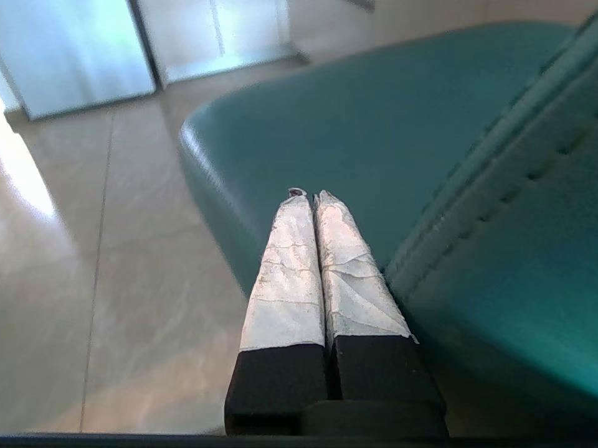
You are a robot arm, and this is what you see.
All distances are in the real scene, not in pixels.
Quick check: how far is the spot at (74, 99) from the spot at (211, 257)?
~133.0 cm
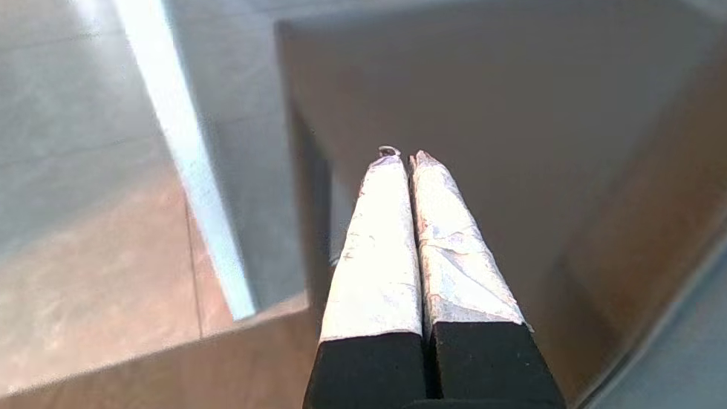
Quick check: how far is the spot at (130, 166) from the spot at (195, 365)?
~57.6 cm
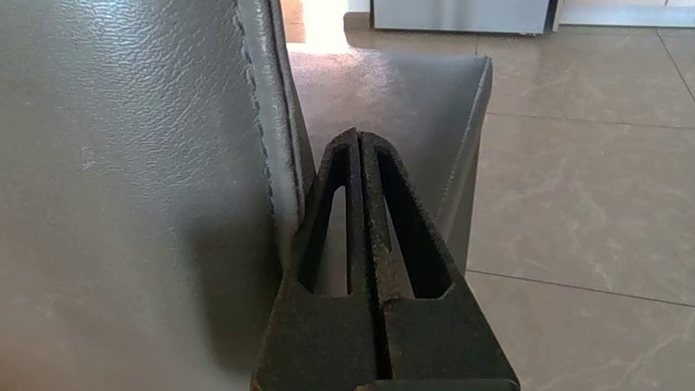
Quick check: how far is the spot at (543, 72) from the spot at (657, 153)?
~45.9 cm
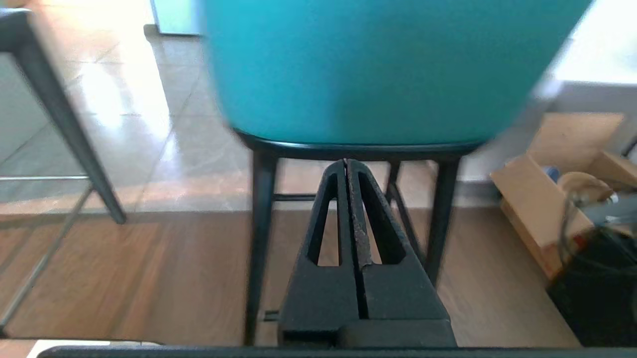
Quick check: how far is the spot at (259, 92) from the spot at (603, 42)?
~126.6 cm
